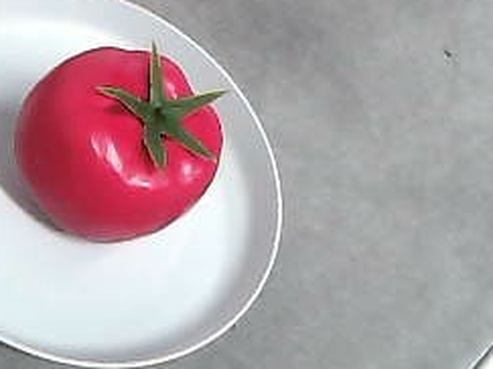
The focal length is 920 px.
Which of the white plate @ (x=65, y=299) or the tomato @ (x=116, y=136) would a compact lightbox less easily hold for photographing?
Answer:
The white plate
With the tomato @ (x=116, y=136) in the right hand and the white plate @ (x=65, y=299) in the left, each pinched across its width, which hand has the smaller gap between its fingers, left arm or right arm?
Answer:
Right arm
